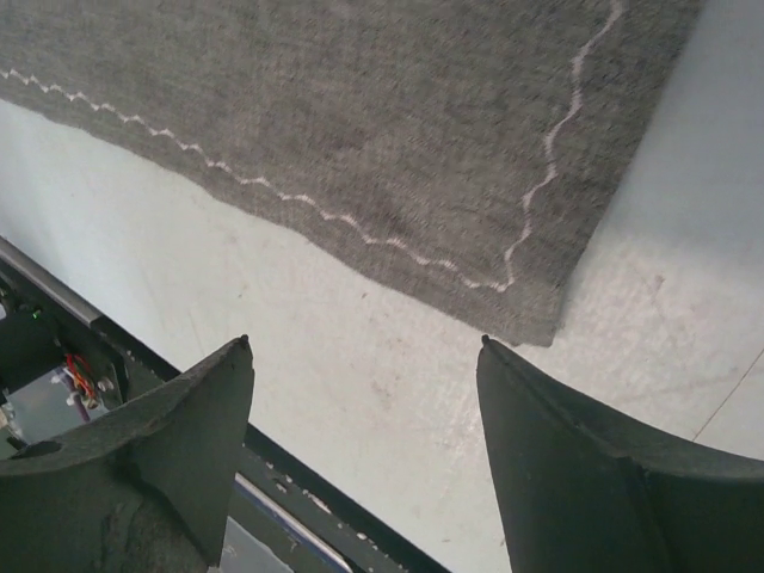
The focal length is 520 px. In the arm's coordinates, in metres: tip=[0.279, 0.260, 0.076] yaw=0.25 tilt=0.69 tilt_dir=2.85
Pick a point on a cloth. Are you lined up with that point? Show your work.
Cloth: at (419, 128)
Going straight down, the gripper lands at: (458, 262)
Error right in the image ~ -0.020 m
Error up in the image ~ 0.045 m
Image right, in the arm's axes = (cos(yaw), sin(yaw)) = (cos(0.25), sin(0.25)) = (0.969, 0.247)
Image up, in the arm's axes = (-sin(yaw), cos(yaw)) = (-0.247, 0.969)
Move = error right * image right + error up * image up = -0.020 * (0.969, 0.247) + 0.045 * (-0.247, 0.969) = (-0.030, 0.039) m
New position = tip + move = (0.279, 0.260) + (-0.030, 0.039) = (0.249, 0.299) m
Length of the move = sqrt((-0.030)**2 + 0.039**2) = 0.049 m
Lined up (within 0.02 m)? 0.049 >= 0.02, so no
